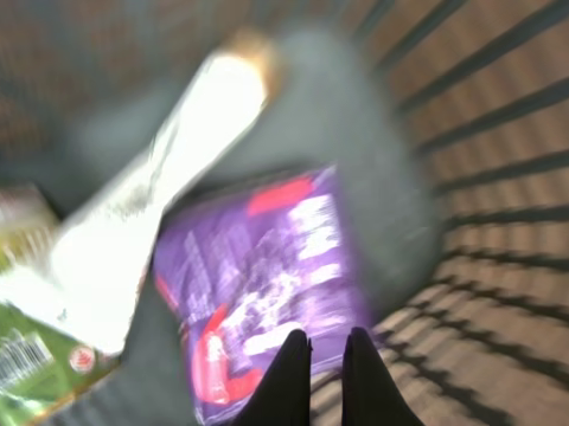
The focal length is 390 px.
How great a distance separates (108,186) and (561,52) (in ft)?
0.917

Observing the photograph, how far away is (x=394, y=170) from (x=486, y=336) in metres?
0.154

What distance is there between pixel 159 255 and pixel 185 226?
2.3 centimetres

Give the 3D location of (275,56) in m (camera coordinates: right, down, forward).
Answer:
(-0.006, -0.122, 0.302)

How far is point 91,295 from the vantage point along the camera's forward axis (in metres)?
0.238

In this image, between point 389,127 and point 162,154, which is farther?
point 389,127

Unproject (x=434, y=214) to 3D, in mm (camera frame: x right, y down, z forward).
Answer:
(126, 2, 312)

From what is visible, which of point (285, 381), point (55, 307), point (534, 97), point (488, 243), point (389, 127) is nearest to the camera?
point (285, 381)

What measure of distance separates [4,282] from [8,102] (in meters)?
0.098

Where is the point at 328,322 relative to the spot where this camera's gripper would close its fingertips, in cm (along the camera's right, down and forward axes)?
(2.0, 3.5, 14.5)

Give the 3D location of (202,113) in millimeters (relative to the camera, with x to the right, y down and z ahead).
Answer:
(-54, -67, 264)

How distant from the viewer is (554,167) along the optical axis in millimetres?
197

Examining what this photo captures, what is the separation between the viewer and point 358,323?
24.5 cm

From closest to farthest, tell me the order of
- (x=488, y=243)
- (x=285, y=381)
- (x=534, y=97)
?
(x=285, y=381) → (x=534, y=97) → (x=488, y=243)

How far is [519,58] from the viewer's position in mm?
183

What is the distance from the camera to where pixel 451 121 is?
0.247 metres

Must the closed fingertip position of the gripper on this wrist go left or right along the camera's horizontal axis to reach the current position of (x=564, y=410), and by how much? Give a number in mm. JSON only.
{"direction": "right", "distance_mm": 106}

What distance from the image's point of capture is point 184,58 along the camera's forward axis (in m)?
0.260

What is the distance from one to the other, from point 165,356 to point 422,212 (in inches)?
9.03

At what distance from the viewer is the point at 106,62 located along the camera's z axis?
0.732ft

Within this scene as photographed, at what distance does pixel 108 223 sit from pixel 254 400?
8.18 inches

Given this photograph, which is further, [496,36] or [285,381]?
[496,36]

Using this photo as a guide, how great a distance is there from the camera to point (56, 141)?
10.58 inches

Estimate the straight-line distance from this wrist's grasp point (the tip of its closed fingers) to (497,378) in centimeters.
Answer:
13.8

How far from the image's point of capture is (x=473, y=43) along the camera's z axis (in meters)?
0.202

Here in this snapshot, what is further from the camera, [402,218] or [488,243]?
[402,218]

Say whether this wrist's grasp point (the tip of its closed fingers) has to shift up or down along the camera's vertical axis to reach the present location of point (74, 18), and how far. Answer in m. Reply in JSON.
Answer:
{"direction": "up", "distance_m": 0.123}
